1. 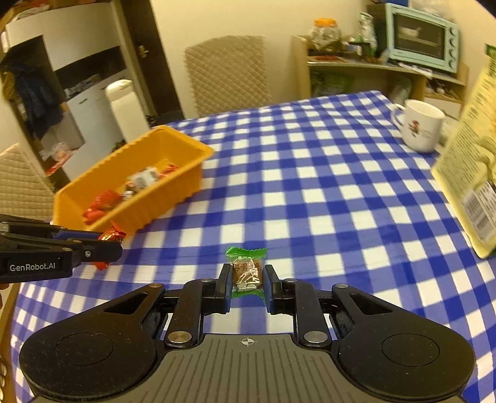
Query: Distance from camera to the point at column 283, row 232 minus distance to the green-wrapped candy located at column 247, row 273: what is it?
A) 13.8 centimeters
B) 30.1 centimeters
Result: A
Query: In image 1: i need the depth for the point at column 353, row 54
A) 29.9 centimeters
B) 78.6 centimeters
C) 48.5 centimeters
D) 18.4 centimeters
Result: B
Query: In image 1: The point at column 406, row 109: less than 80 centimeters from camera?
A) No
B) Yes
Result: B
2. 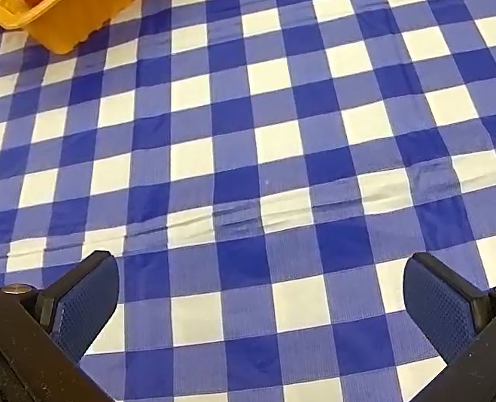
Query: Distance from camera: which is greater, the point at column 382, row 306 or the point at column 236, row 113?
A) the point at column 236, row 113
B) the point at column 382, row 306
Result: A
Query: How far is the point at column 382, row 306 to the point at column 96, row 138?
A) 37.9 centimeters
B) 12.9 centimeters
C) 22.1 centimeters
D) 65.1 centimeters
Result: C
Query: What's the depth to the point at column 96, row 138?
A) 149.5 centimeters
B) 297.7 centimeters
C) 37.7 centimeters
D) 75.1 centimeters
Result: C
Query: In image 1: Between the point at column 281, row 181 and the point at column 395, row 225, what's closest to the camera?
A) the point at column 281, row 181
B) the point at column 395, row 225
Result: B
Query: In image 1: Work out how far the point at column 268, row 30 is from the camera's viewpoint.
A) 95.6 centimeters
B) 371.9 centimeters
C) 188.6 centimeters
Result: A
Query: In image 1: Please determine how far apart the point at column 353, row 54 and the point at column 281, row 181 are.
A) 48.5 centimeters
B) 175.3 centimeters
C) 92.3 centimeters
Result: C
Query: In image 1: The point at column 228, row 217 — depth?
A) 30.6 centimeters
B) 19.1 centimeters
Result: A
